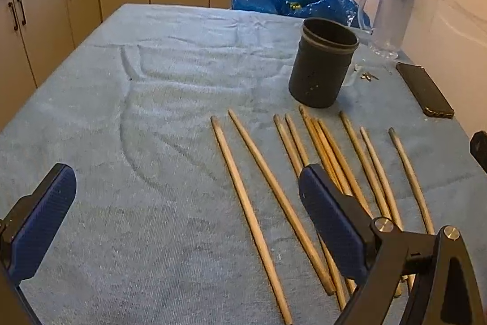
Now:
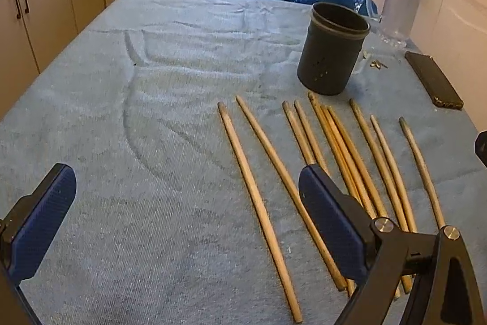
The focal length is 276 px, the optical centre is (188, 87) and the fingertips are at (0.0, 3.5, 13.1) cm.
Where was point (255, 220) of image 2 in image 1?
[246, 228]
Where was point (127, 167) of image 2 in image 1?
[124, 178]
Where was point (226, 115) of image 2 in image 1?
[219, 128]
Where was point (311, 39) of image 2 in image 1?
[302, 55]
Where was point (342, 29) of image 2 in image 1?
[332, 45]
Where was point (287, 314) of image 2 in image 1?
[278, 317]
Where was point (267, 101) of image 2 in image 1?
[258, 115]
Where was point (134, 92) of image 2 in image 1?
[130, 106]
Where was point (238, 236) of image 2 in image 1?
[229, 244]
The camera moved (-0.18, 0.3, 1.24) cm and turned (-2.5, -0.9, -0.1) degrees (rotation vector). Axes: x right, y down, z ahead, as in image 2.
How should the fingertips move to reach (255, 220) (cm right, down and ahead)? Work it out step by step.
Same point in image 1: (246, 228)
Lens distortion: too large to triangulate
Estimated depth ≈ 20.4 cm
Right of the camera ≈ 5.5 cm
Down from the camera ≈ 10.9 cm
Offset = (right, down, depth) - fingertips = (5.5, 10.9, 20.4) - (0.0, 3.5, 13.1) = (5.5, 7.4, 7.3) cm
Between the fingers? no
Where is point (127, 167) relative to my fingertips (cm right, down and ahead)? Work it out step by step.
Same point in image 1: (124, 178)
Lens distortion: small
Corrected for the turn = (124, 178) rotated by (2.5, 0.9, 0.1) degrees = (129, 164)
Disparity in y = 164 - 167 = -3 px, too small to triangulate
Estimated depth ≈ 24.7 cm
Right of the camera ≈ -5.6 cm
Down from the camera ≈ 7.4 cm
Offset = (right, down, depth) - fingertips = (-5.6, 7.4, 24.7) - (0.0, 3.5, 13.1) = (-5.6, 3.9, 11.6) cm
Between the fingers? no
